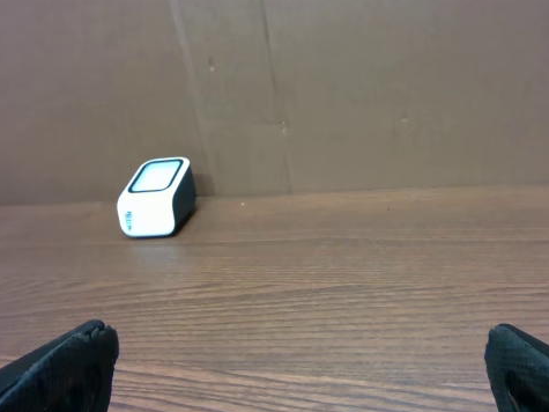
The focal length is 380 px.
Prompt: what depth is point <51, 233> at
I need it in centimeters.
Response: approx. 67.1 centimeters

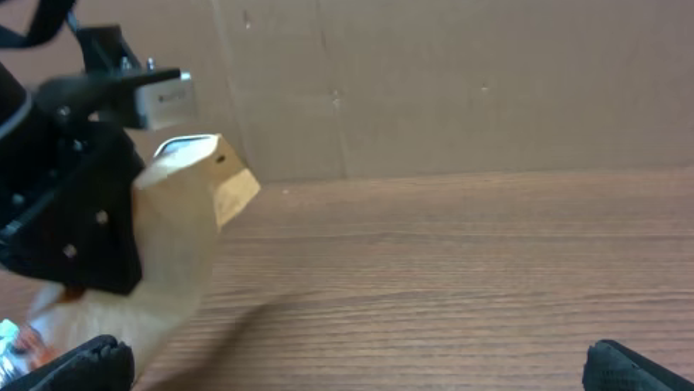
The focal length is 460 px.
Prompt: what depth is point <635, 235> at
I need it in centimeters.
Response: approx. 42.9 centimeters

